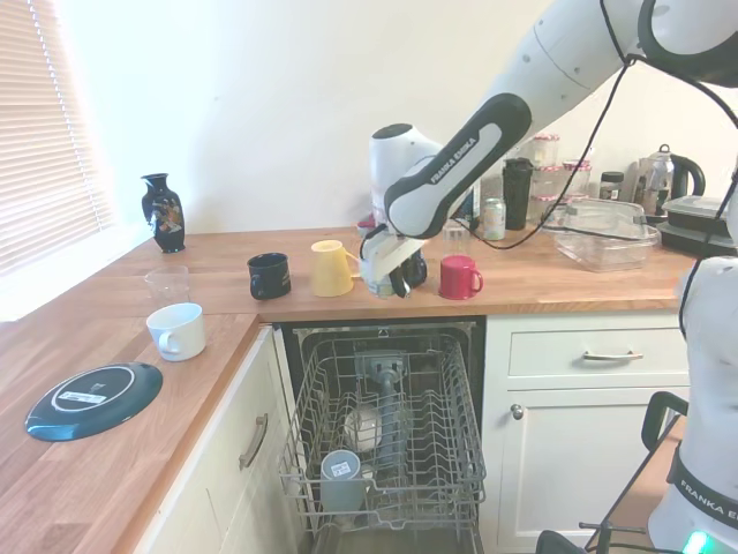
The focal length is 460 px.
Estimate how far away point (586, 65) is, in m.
0.511
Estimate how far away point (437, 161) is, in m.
0.621
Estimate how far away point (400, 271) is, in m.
0.905
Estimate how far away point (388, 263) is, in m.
0.848
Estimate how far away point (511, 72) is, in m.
0.560
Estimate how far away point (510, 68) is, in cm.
56.3
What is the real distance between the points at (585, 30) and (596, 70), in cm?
4.7
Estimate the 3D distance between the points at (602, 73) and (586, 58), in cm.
3.0
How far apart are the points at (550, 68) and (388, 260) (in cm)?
41.5
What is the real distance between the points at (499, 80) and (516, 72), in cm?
2.3
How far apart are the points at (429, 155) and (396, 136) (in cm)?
6.0
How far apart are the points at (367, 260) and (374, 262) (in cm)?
1.3
